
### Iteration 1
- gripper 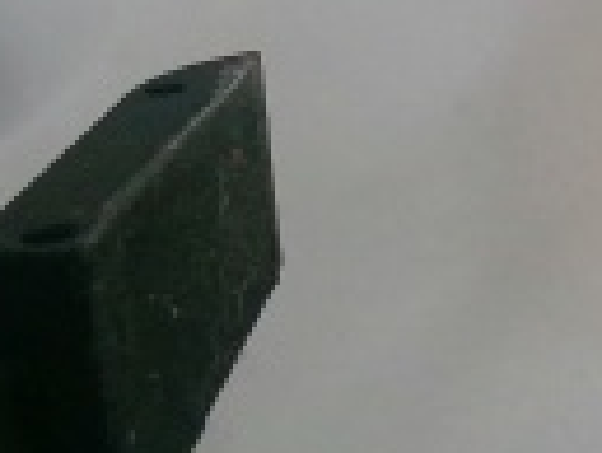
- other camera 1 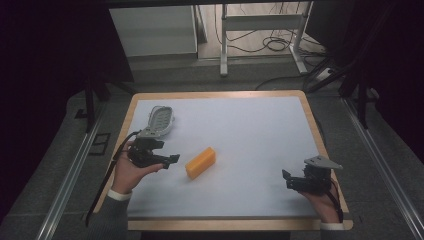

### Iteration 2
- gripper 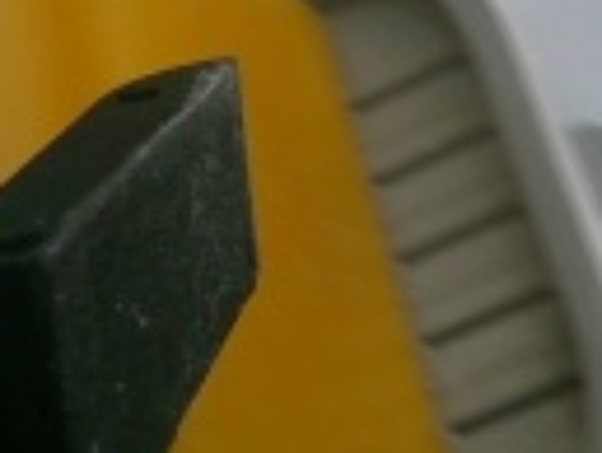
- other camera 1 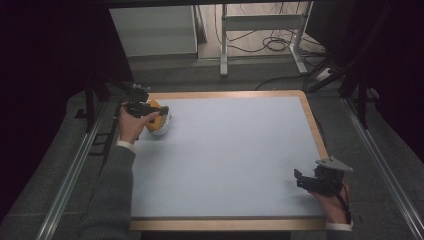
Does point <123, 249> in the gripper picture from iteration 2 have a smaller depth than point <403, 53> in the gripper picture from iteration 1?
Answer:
yes
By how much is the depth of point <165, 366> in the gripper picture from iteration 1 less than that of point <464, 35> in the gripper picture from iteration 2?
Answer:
11.0 cm
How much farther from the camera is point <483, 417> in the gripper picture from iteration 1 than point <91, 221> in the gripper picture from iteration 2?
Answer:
13.1 cm
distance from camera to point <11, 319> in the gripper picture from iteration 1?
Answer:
around 8.0 cm
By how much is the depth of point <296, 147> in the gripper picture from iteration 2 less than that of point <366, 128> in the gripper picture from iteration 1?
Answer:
5.6 cm
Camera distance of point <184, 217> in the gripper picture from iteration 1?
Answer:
around 9.2 cm
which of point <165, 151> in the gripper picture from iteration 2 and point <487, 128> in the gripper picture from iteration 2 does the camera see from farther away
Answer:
point <487, 128> in the gripper picture from iteration 2
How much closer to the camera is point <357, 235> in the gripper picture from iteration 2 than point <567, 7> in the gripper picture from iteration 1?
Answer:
5.7 cm
